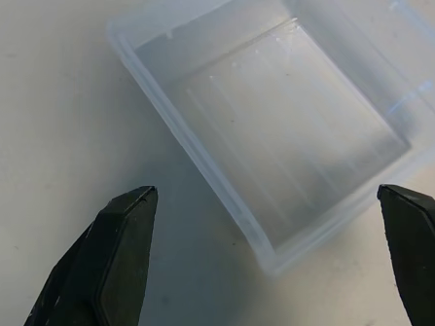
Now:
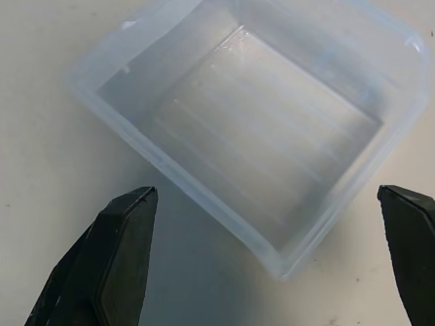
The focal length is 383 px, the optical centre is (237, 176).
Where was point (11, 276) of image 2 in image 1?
[43, 255]
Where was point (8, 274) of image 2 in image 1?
[40, 252]
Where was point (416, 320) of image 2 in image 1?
on the gripper
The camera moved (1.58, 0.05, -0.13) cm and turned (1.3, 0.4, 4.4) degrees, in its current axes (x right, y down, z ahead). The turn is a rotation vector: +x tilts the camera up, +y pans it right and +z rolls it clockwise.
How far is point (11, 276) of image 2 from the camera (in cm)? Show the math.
Same point in image 1: (43, 255)
Lens distortion: small
Without the rotation = (43, 255) rotated by (-1.3, -0.4, -4.4) degrees = (46, 279)
Shift in x = 46 - 11 = 35 px
Pixels from centre = 46 - 237 = -191 px
Depth = (focal length * move right - pixels from centre * move ahead) / shift = (383 * 1.58 - (-191) * (-0.13)) / 35 = (605.14 - 24.83) / 35 = 580.31 / 35 = 16.6 cm
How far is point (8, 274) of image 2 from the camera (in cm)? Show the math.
Same point in image 1: (40, 252)
Lens distortion: small
Without the rotation = (40, 252) rotated by (-1.3, -0.4, -4.4) degrees = (42, 277)
Shift in x = 42 - 8 = 34 px
Pixels from centre = 42 - 237 = -195 px
Depth = (focal length * move right - pixels from centre * move ahead) / shift = (383 * 1.58 - (-195) * (-0.13)) / 34 = (605.14 - 25.35) / 34 = 579.79 / 34 = 17.1 cm
